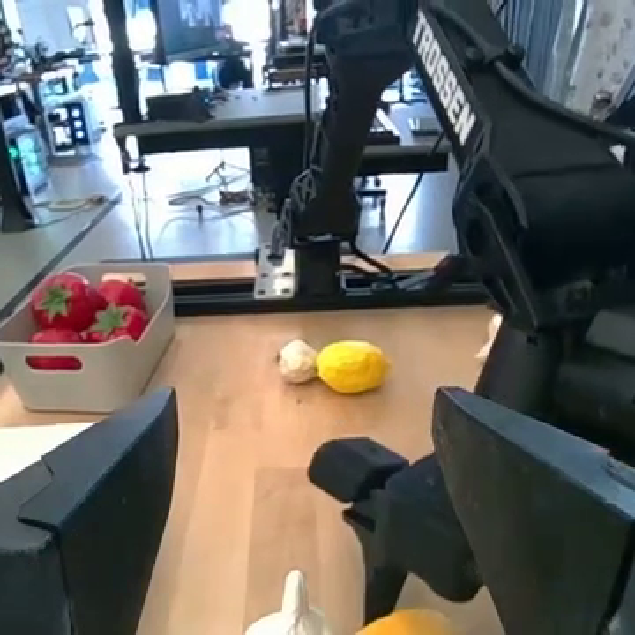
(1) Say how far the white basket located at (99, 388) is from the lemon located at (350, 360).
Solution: Roughly 23.6 centimetres.
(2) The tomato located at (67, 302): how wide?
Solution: Roughly 7.4 centimetres.
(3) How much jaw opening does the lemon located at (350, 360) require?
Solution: Roughly 6.5 centimetres.
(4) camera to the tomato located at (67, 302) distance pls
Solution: Roughly 58.3 centimetres.
